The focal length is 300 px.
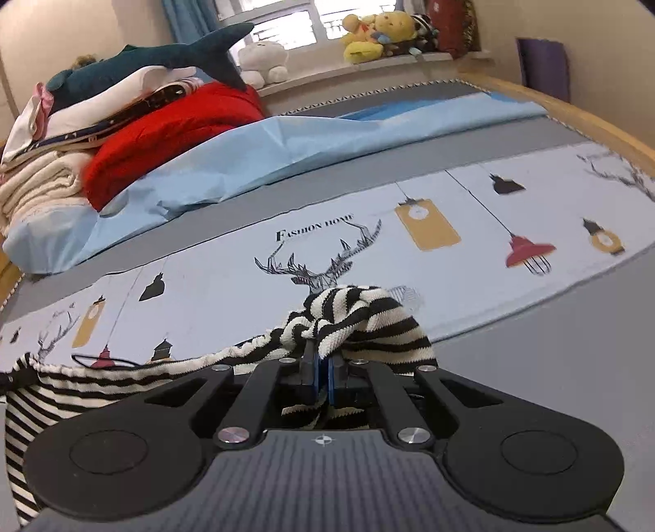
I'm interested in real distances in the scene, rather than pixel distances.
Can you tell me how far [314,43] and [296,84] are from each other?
89.8 centimetres

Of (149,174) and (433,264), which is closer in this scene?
(433,264)

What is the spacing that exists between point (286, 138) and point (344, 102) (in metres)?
0.562

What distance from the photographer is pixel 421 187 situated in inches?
18.32

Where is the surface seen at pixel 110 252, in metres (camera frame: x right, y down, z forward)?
(-0.562, -0.059, 0.661)

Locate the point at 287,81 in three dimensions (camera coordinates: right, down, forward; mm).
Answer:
(-144, -755, 1019)

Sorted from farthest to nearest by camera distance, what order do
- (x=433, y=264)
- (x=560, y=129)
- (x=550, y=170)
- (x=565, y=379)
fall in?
1. (x=560, y=129)
2. (x=550, y=170)
3. (x=433, y=264)
4. (x=565, y=379)

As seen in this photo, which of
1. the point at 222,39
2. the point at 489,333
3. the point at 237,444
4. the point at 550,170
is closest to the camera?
the point at 237,444

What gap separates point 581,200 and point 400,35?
1.079 meters

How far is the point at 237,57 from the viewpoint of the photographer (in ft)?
3.310

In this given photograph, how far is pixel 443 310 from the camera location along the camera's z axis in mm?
289

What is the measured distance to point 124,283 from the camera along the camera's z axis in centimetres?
51.4

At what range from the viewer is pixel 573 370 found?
7.62 inches

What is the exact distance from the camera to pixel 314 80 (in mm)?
1019

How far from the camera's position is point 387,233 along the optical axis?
0.401 m

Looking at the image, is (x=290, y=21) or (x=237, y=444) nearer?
(x=237, y=444)

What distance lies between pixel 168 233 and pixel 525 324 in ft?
2.205

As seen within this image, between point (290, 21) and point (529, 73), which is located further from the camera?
point (290, 21)

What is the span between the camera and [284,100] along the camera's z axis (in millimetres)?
1065

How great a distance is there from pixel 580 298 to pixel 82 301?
2.777ft

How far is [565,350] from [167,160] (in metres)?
0.851

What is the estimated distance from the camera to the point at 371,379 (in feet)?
0.282

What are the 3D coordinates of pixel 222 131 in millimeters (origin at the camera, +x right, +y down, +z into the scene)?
(-247, -346, 655)
